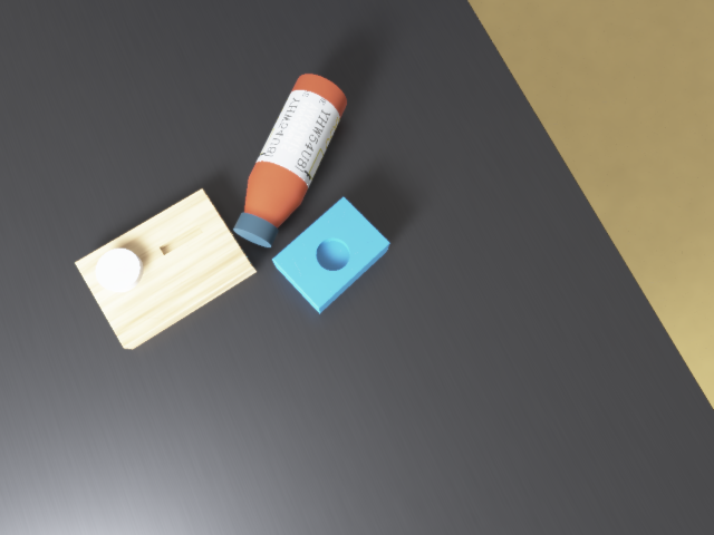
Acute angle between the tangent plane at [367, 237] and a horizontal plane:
0°
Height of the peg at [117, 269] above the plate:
0.7 centimetres
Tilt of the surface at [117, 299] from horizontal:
0°
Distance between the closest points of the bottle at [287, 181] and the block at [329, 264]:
0.9 centimetres
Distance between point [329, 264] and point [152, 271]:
12.9 centimetres
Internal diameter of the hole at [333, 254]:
2.5 centimetres
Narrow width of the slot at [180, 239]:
0.8 centimetres
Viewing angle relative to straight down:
13°
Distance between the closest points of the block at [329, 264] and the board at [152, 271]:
1.6 centimetres
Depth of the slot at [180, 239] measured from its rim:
0.4 centimetres
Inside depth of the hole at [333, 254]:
0.7 centimetres
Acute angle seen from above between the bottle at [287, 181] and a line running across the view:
68°
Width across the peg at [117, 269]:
3.1 centimetres
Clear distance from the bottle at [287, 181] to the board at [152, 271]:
0.4 centimetres
